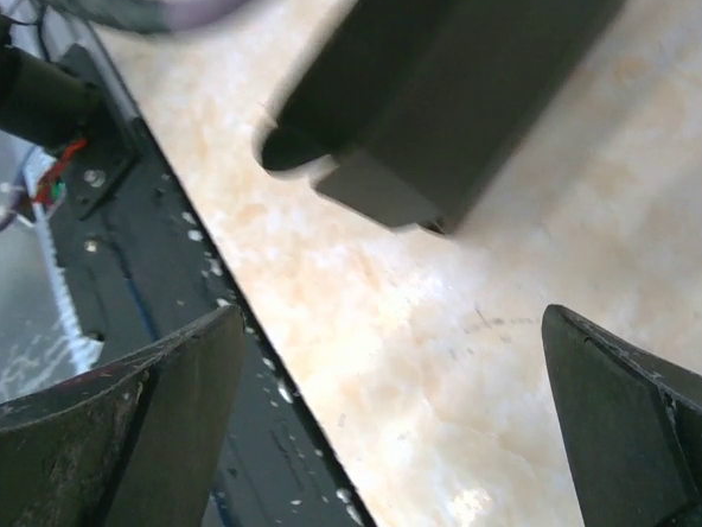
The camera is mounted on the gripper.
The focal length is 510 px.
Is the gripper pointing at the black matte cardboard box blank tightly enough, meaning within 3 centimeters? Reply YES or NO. NO
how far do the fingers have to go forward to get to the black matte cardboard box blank Roughly 7.0 centimeters
